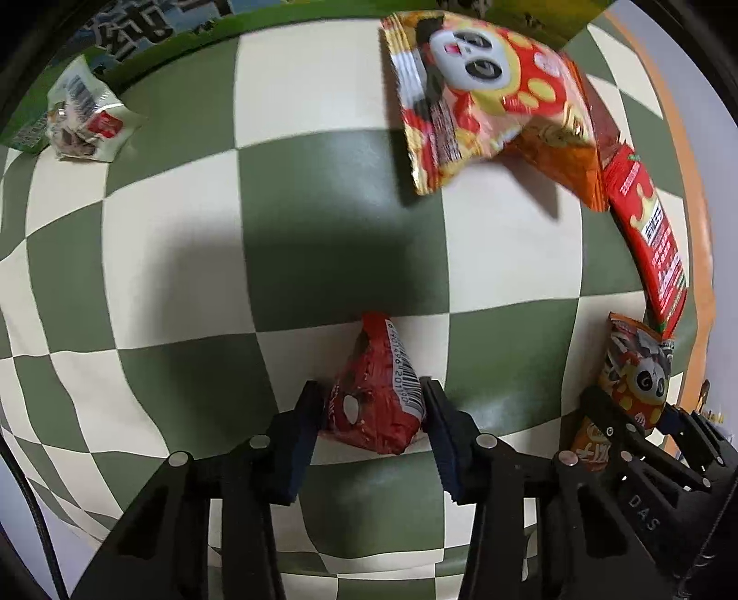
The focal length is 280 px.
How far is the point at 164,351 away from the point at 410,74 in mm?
143

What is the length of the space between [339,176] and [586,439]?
17.9 centimetres

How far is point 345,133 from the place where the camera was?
8.0cm

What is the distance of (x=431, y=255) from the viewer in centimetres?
9.5

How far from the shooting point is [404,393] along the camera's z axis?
0.295 feet

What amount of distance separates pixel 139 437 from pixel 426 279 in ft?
0.561

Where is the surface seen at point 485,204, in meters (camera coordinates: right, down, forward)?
(0.041, -0.039, 0.089)

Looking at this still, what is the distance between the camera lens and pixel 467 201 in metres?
0.089

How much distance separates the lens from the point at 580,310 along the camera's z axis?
10.4 cm

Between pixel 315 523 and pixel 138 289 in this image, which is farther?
pixel 315 523

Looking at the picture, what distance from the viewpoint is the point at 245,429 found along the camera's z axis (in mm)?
110

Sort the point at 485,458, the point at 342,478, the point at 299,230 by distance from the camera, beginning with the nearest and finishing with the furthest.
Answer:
1. the point at 485,458
2. the point at 299,230
3. the point at 342,478

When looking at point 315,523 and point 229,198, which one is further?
point 315,523

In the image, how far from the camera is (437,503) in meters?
0.130

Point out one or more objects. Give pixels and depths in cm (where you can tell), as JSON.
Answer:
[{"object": "small red packet", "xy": [376, 397], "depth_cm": 8.6}, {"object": "red-and-yellow panda packet", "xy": [485, 102], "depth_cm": 5.5}, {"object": "small white packet", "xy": [86, 120]}]

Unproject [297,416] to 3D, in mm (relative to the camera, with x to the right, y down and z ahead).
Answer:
(-23, 33, 86)

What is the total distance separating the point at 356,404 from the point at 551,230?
0.325 ft

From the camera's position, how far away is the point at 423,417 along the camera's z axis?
0.096 metres
